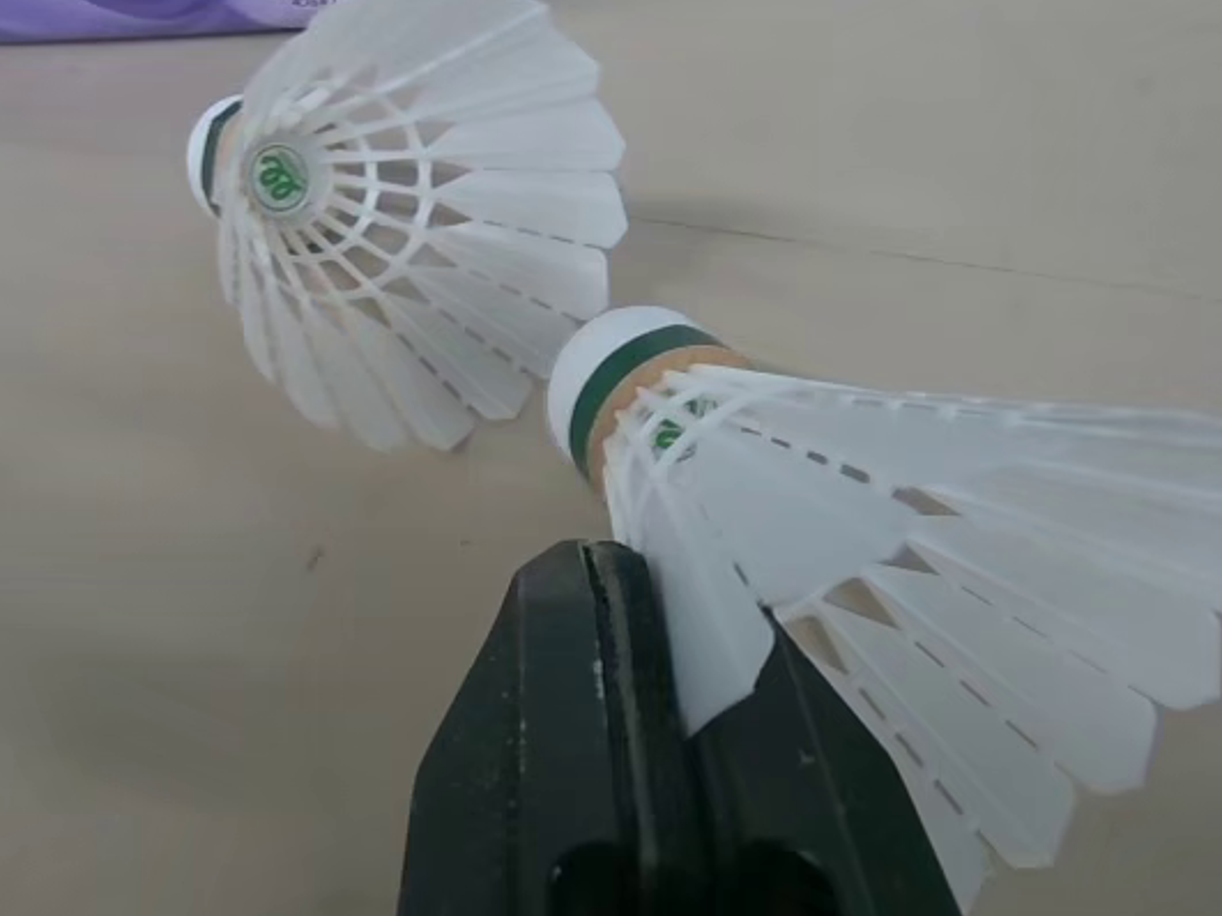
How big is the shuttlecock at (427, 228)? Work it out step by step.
Actual size ≈ 7.1 cm
Edges: (349, 1), (492, 417)
Apparent size = sqrt((492 - 349)^2 + (417 - 1)^2) = 440 px
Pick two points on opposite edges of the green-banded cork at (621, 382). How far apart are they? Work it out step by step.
Actual size ≈ 2.5 cm
Edges: (553, 436), (696, 324)
Apparent size = sqrt((696 - 553)^2 + (436 - 324)^2) = 182 px
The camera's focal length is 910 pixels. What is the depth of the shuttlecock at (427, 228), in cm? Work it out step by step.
Distance = focal length * actual size / apparent size = 910 * 7.1 / 440 = 14.7 cm
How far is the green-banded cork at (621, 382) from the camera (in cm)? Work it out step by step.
Distance = focal length * actual size / apparent size = 910 * 2.5 / 182 = 12.5 cm
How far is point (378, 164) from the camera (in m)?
0.15
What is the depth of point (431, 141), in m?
0.15
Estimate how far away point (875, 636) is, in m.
0.10
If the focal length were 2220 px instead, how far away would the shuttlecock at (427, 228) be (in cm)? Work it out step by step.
Distance = focal length * actual size / apparent size = 2220 * 7.1 / 440 = 35.8 cm
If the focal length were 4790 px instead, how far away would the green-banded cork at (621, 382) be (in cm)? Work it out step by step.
Distance = focal length * actual size / apparent size = 4790 * 2.5 / 182 = 65.8 cm
